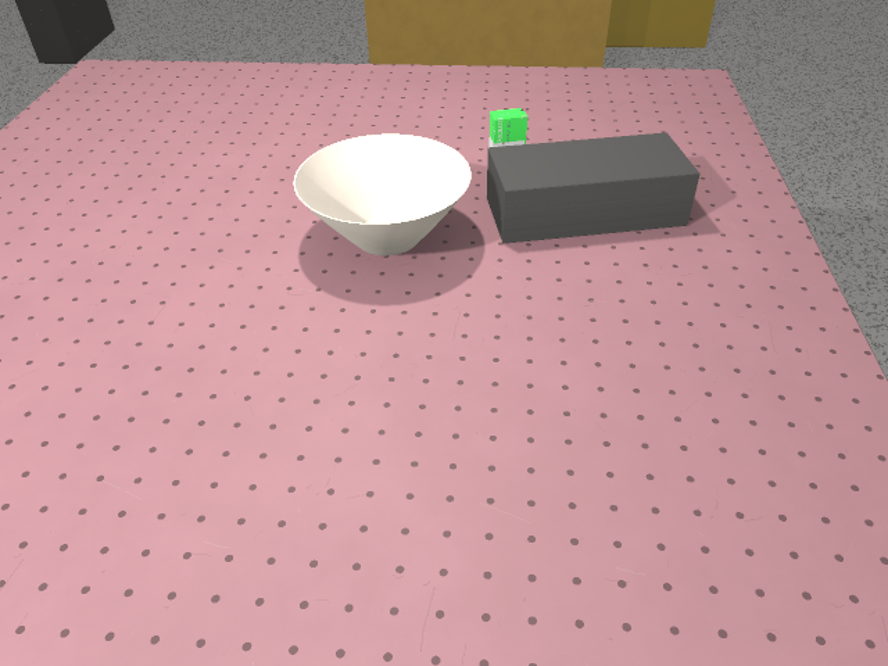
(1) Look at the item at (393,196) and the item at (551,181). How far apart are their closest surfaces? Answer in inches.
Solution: 1.0
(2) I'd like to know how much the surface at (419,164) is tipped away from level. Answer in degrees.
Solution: 54
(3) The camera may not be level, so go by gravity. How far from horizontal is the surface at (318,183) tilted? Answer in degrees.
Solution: 55
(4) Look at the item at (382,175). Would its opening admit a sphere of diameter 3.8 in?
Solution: yes
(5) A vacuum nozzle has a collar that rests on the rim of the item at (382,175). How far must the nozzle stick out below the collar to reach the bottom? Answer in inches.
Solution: 2.3
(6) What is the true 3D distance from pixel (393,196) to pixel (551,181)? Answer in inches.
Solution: 5.7
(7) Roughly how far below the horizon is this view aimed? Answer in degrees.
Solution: 42
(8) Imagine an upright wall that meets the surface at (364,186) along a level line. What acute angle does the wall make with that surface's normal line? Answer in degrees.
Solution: 53
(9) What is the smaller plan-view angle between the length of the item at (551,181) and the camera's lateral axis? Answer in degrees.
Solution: 8
